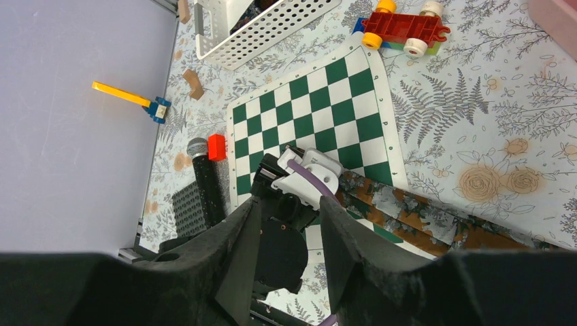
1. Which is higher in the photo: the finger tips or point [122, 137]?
Point [122, 137]
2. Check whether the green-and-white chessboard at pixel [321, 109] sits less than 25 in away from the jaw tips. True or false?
True
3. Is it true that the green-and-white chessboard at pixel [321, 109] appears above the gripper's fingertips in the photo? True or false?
True
